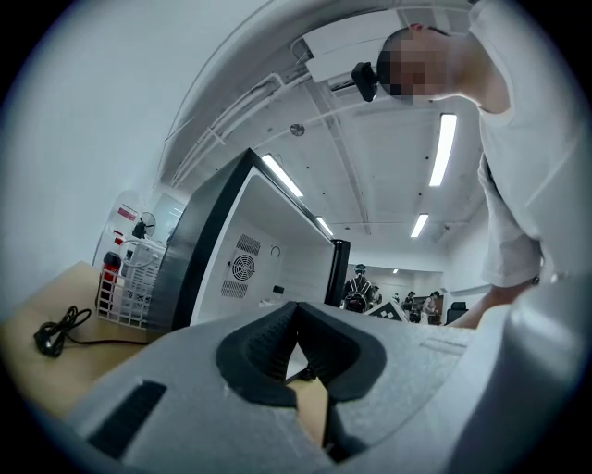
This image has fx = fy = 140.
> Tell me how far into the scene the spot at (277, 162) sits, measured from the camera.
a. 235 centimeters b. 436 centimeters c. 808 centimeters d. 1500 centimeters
a
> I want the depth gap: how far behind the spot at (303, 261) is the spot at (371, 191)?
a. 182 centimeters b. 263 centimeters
b
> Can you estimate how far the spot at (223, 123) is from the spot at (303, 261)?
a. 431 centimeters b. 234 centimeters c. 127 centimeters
b
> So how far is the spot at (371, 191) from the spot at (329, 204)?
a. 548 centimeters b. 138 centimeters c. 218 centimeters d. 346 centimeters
b
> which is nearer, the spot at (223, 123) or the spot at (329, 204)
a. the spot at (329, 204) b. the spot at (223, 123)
b
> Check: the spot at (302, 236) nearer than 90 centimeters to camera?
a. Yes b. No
a
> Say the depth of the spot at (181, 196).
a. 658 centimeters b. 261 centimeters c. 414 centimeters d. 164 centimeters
c
